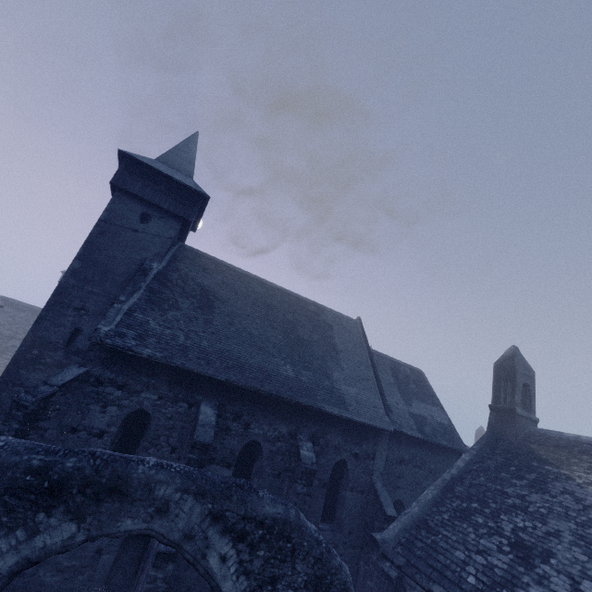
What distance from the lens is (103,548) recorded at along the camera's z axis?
9.08m

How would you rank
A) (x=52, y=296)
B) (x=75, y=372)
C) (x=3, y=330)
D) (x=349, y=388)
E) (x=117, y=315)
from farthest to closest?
(x=3, y=330), (x=349, y=388), (x=52, y=296), (x=117, y=315), (x=75, y=372)

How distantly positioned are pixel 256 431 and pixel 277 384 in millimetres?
1975

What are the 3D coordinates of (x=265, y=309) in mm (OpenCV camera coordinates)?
(-1619, 722, 15938)

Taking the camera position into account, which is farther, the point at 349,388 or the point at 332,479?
the point at 349,388

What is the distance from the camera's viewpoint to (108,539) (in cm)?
918

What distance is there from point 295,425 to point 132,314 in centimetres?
792

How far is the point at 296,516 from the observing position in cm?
743

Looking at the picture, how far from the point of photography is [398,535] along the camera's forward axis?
11.6 metres

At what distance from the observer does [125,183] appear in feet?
44.9

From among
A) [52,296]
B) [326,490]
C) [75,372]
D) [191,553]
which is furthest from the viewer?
[326,490]

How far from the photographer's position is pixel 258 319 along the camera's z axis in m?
15.0

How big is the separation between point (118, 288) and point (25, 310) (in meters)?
28.4

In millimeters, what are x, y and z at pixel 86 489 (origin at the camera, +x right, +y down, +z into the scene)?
(-4255, 3936, 6012)

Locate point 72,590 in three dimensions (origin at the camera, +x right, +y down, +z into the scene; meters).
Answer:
(-6.46, 8.52, 8.56)

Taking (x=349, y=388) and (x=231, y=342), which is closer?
(x=231, y=342)

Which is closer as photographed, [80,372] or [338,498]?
[80,372]

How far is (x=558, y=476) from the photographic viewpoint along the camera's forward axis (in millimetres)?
11281

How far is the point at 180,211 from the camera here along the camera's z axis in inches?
577

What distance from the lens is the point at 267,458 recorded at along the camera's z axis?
1179 cm

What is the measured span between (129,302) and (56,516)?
7127 millimetres

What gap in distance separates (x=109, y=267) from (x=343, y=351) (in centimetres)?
1237

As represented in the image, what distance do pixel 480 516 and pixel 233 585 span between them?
957 cm
